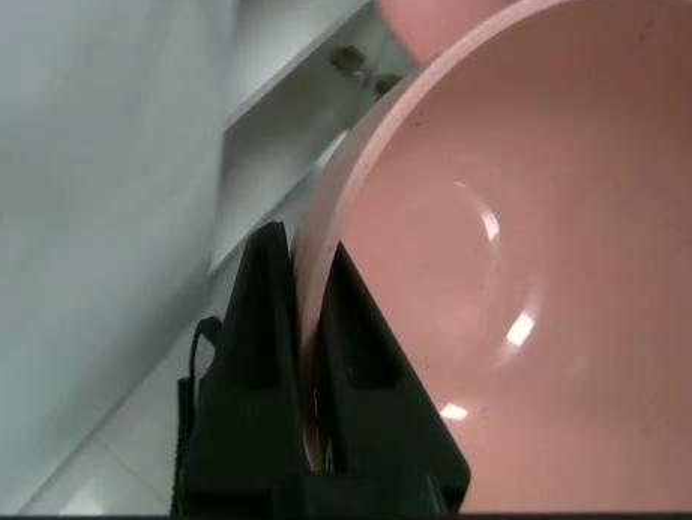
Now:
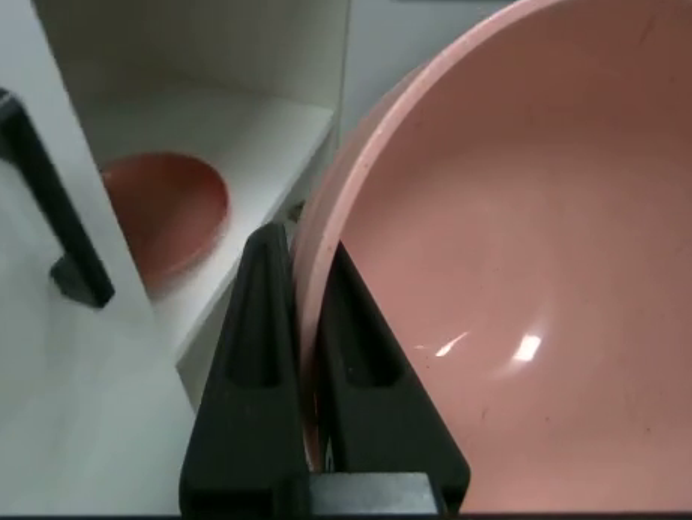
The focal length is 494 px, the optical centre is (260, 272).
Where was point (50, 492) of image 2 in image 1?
[109, 179]
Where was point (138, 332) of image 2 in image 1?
[213, 60]
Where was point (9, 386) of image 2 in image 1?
[114, 31]
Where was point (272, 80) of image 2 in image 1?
out of view
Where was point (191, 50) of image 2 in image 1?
out of view
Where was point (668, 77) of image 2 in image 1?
out of view
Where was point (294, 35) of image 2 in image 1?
out of view
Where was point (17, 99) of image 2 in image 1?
out of view
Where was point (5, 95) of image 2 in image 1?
out of view
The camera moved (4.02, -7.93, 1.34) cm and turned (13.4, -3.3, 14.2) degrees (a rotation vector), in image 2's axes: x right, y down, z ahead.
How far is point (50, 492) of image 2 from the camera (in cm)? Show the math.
Same point in image 1: (109, 179)
Lens distortion: small
Corrected for the turn = (109, 179) rotated by (-13.4, 3.3, -14.2) degrees = (137, 330)
Disparity in y = 330 − 492 = -162 px
Pixels from centre = 330 − 272 = 58 px
Depth = (focal length × move down − pixels from centre × move ahead) ÷ disparity = (494 × (-7.93) − 58 × 1.34) ÷ (-162) = (-3917.42 − 77.72) ÷ (-162) = -3995.14 ÷ (-162) = 24.7 cm
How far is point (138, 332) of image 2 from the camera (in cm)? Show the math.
Same point in image 1: (213, 60)
Lens distortion: small
Corrected for the turn = (213, 60) rotated by (-13.4, 3.3, -14.2) degrees = (210, 199)
Disparity in y = 199 − 332 = -133 px
Pixels from centre = 199 − 272 = -73 px
Depth = (focal length × move down − pixels from centre × move ahead) ÷ disparity = (494 × (-7.93) − (-73) × 1.34) ÷ (-133) = (-3917.42 − (-97.82)) ÷ (-133) = -3819.6 ÷ (-133) = 28.7 cm
